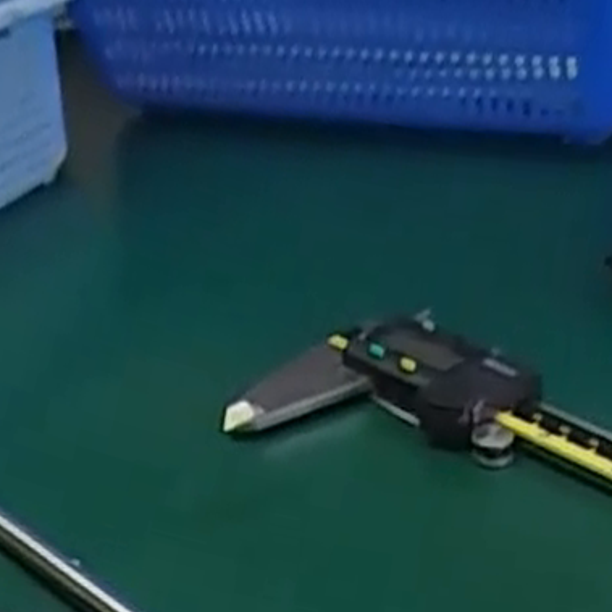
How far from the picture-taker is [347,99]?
1.925ft

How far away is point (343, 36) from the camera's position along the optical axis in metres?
0.567

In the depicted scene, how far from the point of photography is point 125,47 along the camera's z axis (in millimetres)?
607

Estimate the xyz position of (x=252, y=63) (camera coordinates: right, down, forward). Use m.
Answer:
(-0.024, -0.110, 0.586)

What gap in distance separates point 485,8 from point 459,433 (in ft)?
0.798

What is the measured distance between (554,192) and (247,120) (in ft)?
0.520

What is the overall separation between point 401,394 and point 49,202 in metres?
0.275

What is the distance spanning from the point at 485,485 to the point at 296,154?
11.50 inches

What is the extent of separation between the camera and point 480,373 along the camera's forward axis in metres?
0.360

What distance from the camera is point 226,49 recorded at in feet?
1.908

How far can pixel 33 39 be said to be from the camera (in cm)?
53.5

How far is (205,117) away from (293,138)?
47 mm

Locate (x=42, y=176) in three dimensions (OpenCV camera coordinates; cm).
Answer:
(-11.8, -5.8, 57.9)

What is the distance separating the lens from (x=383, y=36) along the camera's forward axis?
1.829 ft

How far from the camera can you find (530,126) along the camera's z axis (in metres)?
0.554

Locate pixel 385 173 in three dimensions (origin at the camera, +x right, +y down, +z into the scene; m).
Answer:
(0.036, -0.060, 0.585)

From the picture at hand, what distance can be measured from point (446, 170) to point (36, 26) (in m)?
0.182

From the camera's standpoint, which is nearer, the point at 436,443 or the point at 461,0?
the point at 436,443

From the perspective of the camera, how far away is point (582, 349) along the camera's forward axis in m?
0.474
